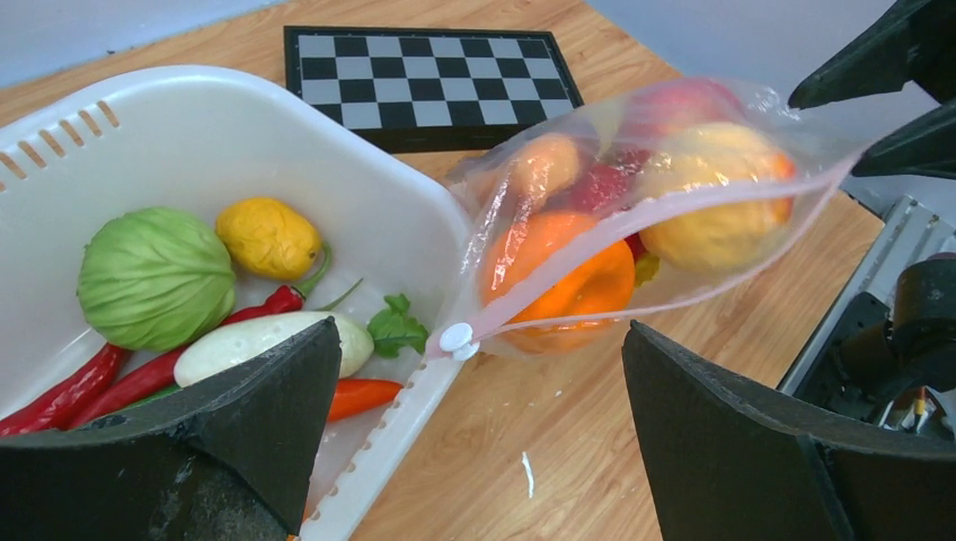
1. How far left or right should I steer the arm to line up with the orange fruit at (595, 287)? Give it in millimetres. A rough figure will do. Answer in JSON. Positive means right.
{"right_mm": 55}
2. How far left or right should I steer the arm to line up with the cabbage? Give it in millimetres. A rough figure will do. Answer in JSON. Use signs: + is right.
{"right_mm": -208}
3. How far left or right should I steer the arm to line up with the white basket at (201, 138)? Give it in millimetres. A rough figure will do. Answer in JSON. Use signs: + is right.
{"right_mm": -205}
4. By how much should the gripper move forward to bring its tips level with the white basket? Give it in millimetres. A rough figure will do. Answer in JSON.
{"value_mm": 214}
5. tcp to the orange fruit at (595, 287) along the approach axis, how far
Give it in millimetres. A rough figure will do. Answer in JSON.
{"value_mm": 66}
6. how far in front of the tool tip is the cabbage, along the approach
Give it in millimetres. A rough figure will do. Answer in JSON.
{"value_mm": 110}
